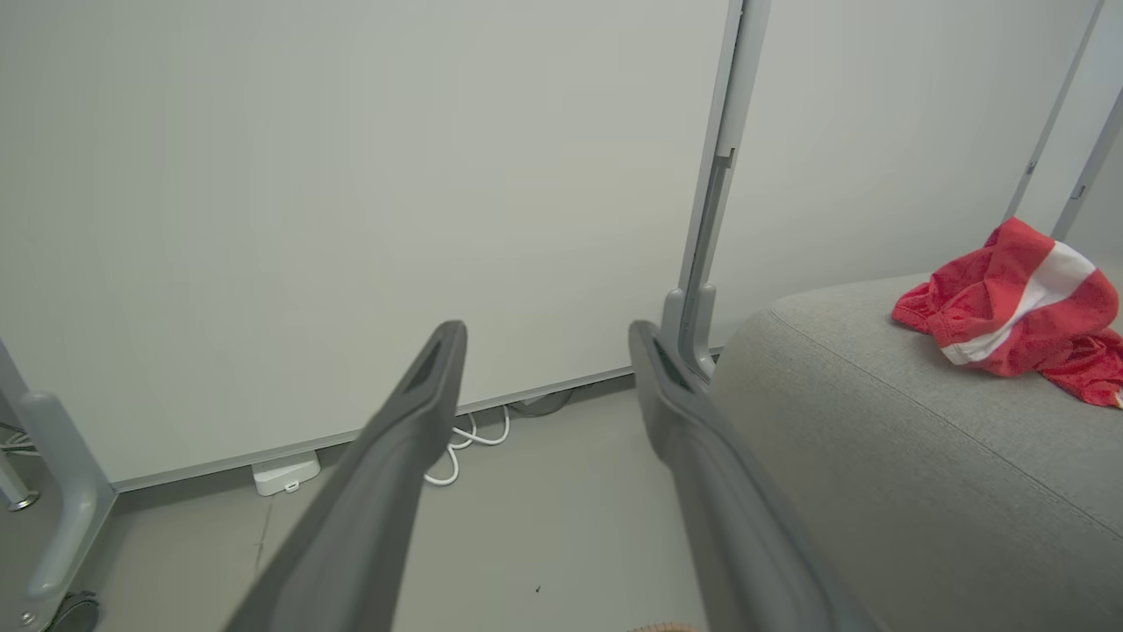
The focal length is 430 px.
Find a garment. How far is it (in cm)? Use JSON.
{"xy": [1015, 308], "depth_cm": 37.5}
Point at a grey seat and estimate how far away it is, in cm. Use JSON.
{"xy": [945, 468], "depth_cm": 36.1}
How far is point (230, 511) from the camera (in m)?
0.633
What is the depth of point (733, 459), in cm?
6.8
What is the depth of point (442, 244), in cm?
61.8
